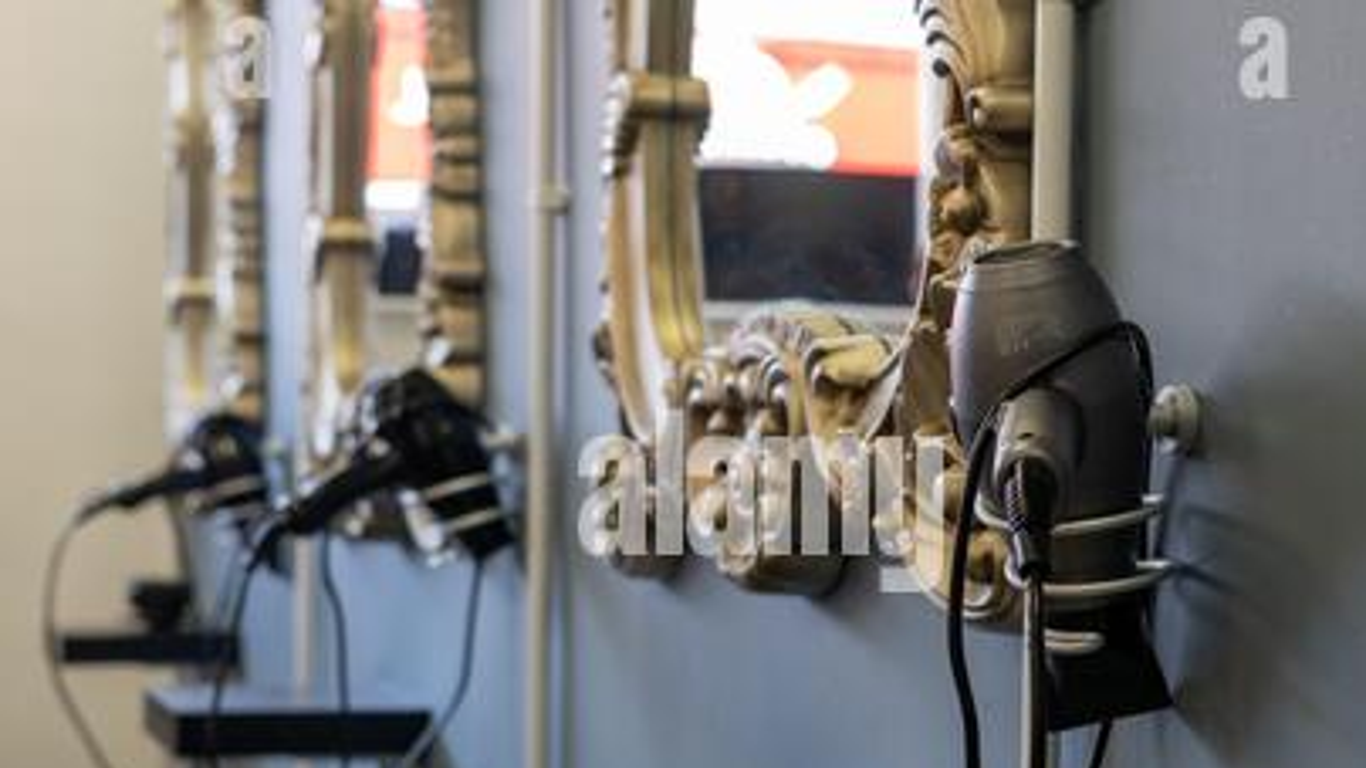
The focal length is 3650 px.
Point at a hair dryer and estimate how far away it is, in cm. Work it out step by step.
Position in the image: (1066, 465)
Edge pixels: (1022, 245), (1114, 718)
Apparent size = sqrt((1114 - 1022)**2 + (718 - 245)**2) = 482 px
True size ~ 21.8 cm
Depth = focal length * true size / apparent size = 3650 * 21.8 / 482 = 165.1 cm
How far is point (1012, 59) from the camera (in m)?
1.80
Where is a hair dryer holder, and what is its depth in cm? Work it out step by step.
Position in the image: (1114, 607)
Edge pixels: (1080, 725), (1171, 387)
Apparent size = sqrt((1171 - 1080)**2 + (725 - 387)**2) = 350 px
True size ~ 16.3 cm
Depth = focal length * true size / apparent size = 3650 * 16.3 / 350 = 170.0 cm
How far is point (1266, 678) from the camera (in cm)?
164.6
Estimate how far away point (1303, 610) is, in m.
1.62
